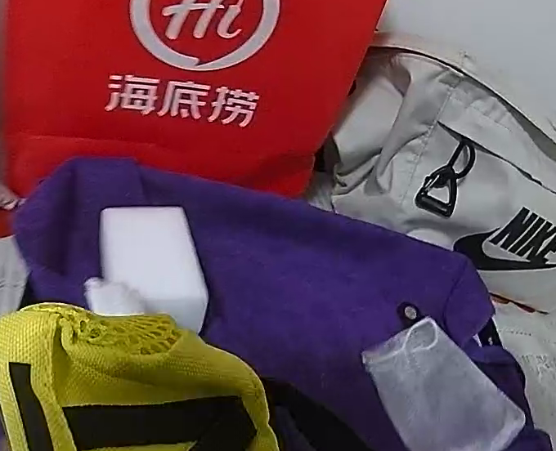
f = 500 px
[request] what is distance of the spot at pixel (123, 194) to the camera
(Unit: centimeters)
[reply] 32.2 centimeters.
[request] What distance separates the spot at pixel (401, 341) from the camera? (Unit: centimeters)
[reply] 32.9 centimeters.
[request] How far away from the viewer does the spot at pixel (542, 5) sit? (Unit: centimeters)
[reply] 47.0 centimeters.
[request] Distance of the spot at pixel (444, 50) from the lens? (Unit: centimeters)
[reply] 34.2 centimeters.
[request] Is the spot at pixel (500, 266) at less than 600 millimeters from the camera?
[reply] Yes.
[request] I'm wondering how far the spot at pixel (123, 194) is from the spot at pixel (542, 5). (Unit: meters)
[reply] 0.490 meters.
